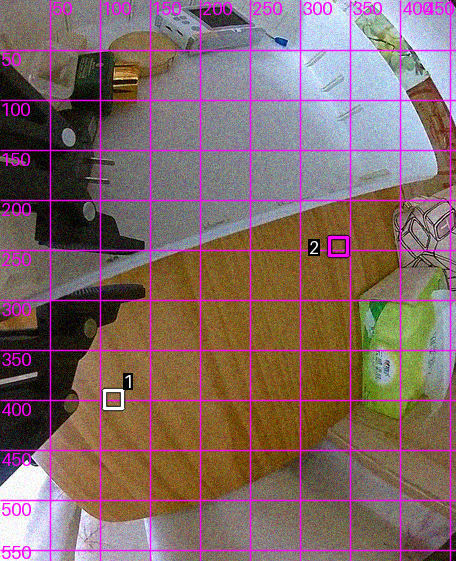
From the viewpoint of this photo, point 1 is 0.18m away.
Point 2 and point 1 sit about 0.27m from each other.
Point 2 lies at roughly 0.25m from the camera.
